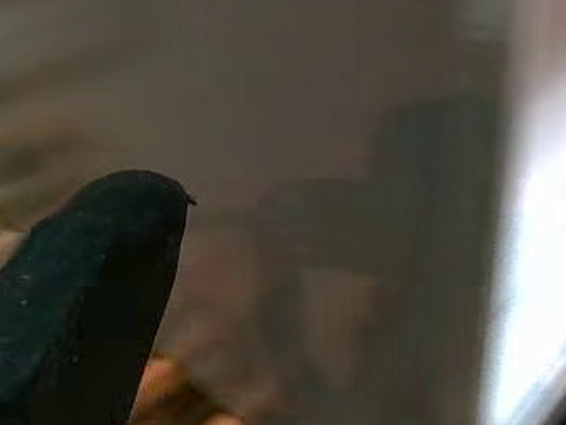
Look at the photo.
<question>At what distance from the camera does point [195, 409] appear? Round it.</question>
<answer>0.31 m</answer>
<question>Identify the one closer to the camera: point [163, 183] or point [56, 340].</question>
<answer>Point [56, 340]</answer>
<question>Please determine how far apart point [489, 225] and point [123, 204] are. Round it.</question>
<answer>0.09 m</answer>
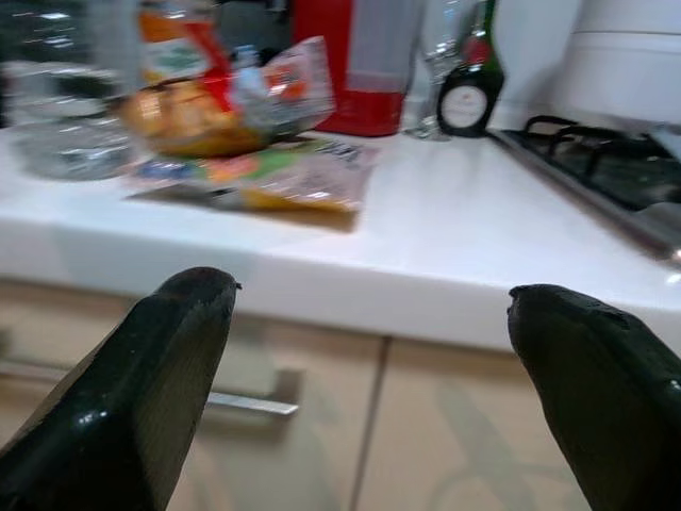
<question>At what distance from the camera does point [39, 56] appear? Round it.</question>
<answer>0.23 m</answer>
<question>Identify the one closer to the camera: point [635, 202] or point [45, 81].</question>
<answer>Point [45, 81]</answer>
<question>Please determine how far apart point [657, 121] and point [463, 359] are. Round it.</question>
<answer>0.39 m</answer>
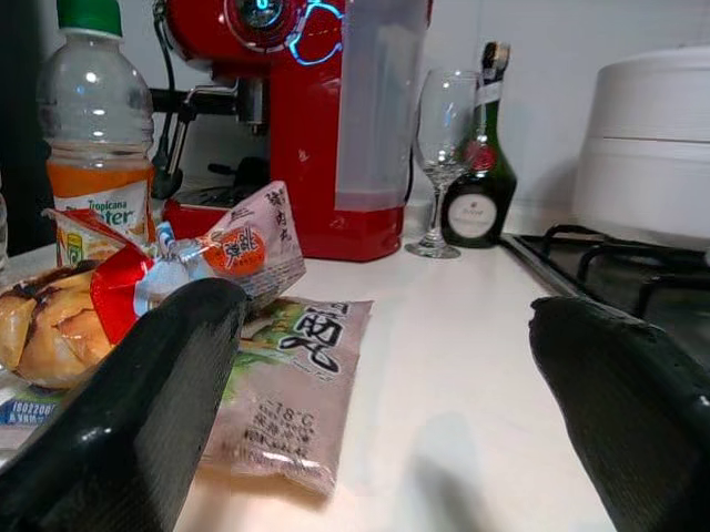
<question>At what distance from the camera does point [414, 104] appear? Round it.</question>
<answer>0.46 m</answer>
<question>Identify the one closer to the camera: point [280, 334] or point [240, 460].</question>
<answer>Point [240, 460]</answer>
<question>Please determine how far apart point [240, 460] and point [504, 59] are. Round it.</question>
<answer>0.52 m</answer>
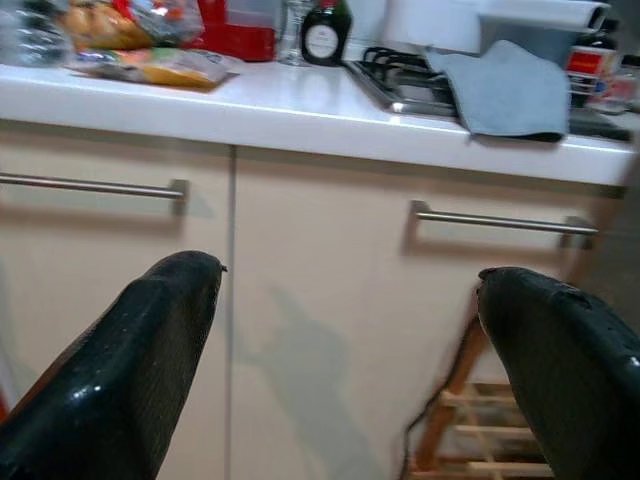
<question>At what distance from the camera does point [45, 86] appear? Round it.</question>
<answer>0.34 m</answer>
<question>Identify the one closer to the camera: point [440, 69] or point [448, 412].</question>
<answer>Point [440, 69]</answer>
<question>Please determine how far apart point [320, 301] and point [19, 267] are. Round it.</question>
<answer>0.33 m</answer>
